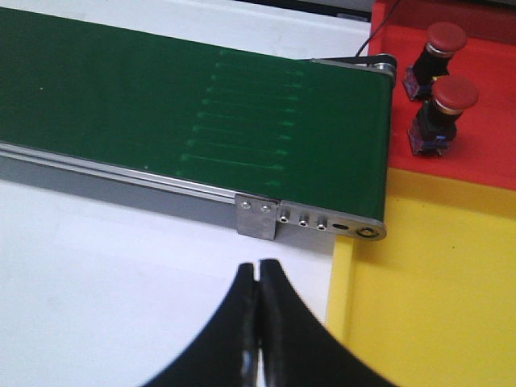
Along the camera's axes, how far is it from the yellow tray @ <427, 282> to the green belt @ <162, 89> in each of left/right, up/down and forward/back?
Left by 0.225 m, up by 0.164 m and forward by 0.015 m

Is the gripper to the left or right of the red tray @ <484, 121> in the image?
Left

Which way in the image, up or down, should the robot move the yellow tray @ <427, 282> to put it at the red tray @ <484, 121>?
Up

